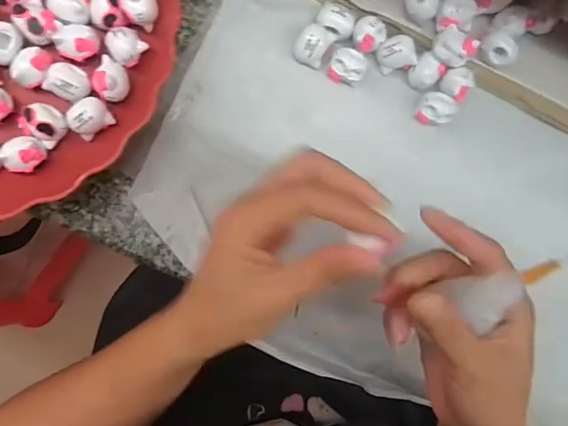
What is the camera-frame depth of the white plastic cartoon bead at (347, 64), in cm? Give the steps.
Edge pixels: (330, 59), (365, 74)
True size across the line of sight ≈ 2.6 cm
Size in pixels = sqrt((365 - 330)^2 + (74 - 59)^2) = 38 px
Focal length ≈ 450 px
Distance = focal length * true size / size in pixels = 450 * 2.6 / 38 = 30.8 cm
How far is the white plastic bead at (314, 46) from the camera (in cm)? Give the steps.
Edge pixels: (323, 26), (302, 64)
True size across the line of sight ≈ 2.9 cm
Size in pixels = sqrt((323 - 302)^2 + (64 - 26)^2) = 43 px
Distance = focal length * true size / size in pixels = 450 * 2.9 / 43 = 30.3 cm
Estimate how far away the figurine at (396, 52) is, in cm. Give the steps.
Edge pixels: (376, 58), (415, 48)
True size across the line of sight ≈ 2.8 cm
Size in pixels = sqrt((415 - 376)^2 + (58 - 48)^2) = 40 px
Distance = focal length * true size / size in pixels = 450 * 2.8 / 40 = 31.5 cm
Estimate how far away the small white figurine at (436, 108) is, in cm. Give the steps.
Edge pixels: (415, 108), (458, 108)
True size across the line of sight ≈ 3.0 cm
Size in pixels = 458 - 415 = 43 px
Distance = focal length * true size / size in pixels = 450 * 3.0 / 43 = 31.4 cm
